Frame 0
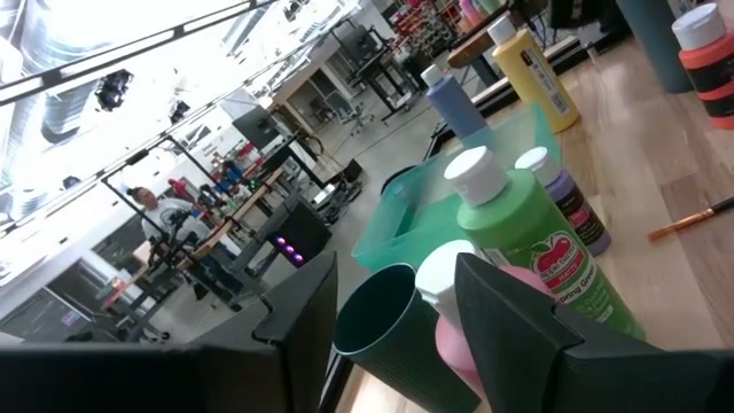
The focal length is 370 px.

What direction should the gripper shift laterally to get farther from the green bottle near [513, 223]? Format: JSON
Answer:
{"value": "left"}
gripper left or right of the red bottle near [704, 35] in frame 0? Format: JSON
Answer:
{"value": "left"}
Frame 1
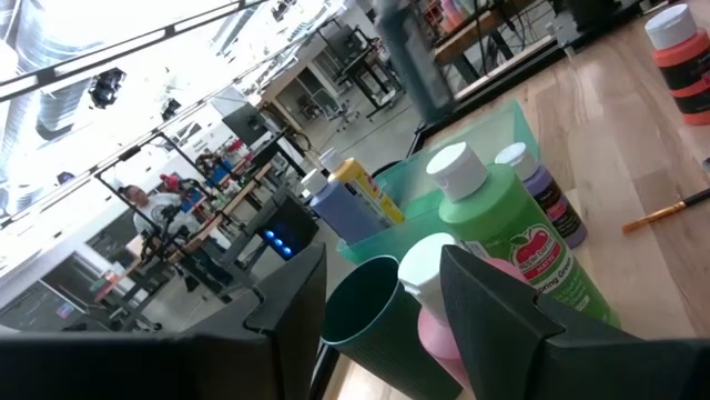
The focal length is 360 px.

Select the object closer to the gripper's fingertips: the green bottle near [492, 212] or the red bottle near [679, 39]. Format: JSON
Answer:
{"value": "green bottle"}
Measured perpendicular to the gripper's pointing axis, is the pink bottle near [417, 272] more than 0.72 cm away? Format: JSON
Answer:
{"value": true}
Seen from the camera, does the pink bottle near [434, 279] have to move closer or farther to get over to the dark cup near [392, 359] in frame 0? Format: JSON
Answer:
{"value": "farther"}
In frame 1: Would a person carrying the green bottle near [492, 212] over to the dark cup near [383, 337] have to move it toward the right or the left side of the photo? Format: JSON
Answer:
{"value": "left"}
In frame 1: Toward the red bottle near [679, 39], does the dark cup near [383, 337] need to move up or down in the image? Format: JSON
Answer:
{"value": "up"}
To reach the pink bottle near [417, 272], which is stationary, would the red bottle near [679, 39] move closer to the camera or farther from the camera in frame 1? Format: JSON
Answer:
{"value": "closer"}
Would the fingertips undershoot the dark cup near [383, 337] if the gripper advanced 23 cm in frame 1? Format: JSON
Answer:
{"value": false}
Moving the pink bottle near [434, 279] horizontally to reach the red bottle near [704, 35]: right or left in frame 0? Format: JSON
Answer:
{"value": "right"}
